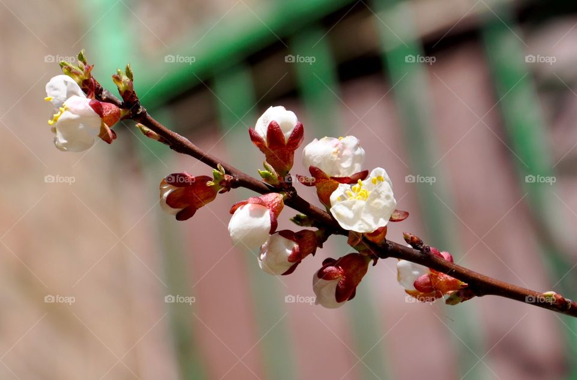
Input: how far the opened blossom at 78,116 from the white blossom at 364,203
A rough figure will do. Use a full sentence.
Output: Going straight from the opened blossom at 78,116 to the white blossom at 364,203 covers 2 in.
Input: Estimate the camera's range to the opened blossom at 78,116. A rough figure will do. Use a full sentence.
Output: The estimated depth of the opened blossom at 78,116 from the camera is 6 in.
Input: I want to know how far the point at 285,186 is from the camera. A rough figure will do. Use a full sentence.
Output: In camera coordinates, the point at 285,186 has a depth of 6 in.
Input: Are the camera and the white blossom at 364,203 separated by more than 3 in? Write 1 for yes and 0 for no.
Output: 1
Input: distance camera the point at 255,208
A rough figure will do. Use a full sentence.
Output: The scene depth at the point at 255,208 is 6 in.
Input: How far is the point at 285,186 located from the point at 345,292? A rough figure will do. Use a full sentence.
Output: In the real scene, the point at 285,186 and the point at 345,292 are separated by 1 in, point to point.
